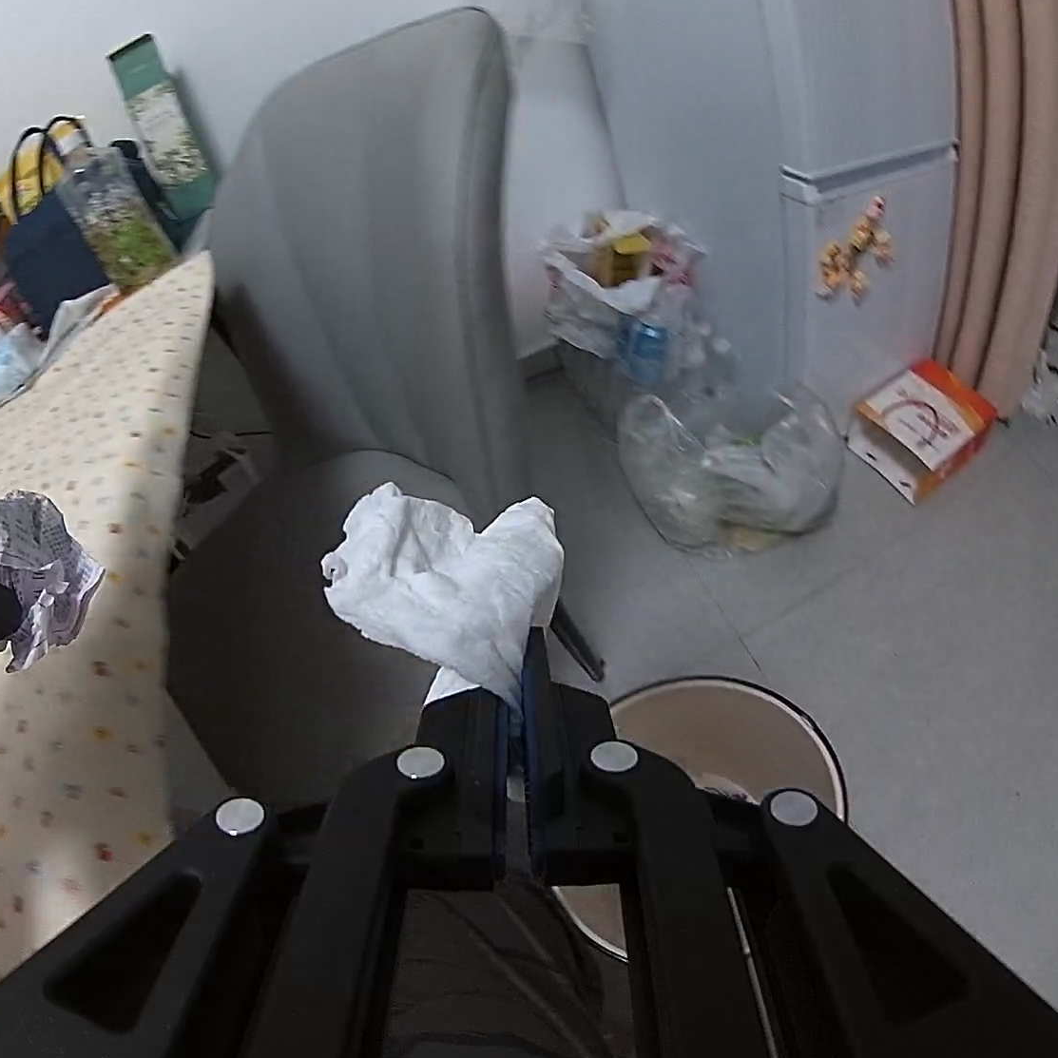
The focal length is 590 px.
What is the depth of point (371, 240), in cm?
51.0
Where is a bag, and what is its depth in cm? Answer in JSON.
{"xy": [53, 266], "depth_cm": 55.5}
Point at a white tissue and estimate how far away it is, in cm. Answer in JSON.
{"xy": [422, 584], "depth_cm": 11.8}
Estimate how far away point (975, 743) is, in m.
0.608
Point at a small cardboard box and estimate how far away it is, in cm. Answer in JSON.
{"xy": [924, 425], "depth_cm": 87.4}
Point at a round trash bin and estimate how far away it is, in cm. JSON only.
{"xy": [744, 742], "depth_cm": 47.9}
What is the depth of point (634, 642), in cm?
91.6
